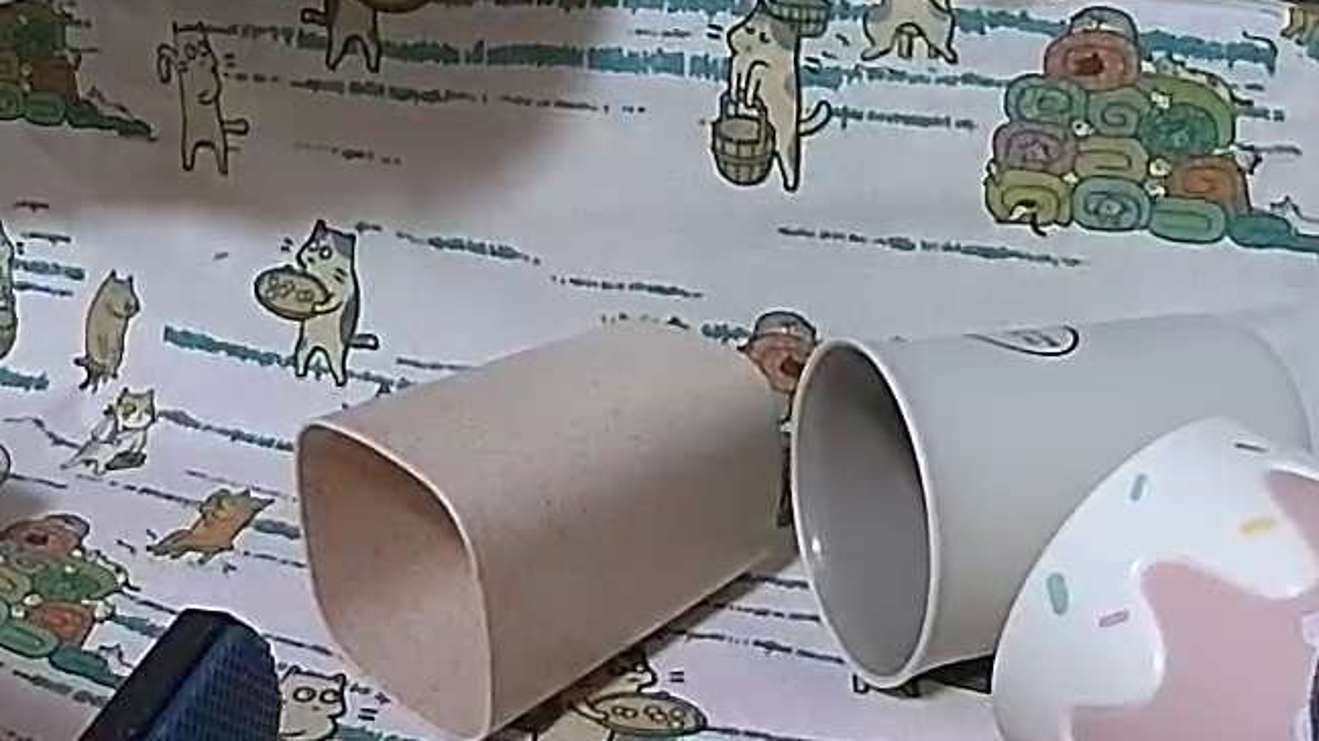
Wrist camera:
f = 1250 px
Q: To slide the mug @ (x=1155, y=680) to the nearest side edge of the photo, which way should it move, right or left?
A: right
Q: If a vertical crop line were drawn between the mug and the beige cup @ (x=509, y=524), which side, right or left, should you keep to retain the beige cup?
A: left
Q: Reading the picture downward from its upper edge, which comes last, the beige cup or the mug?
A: the mug
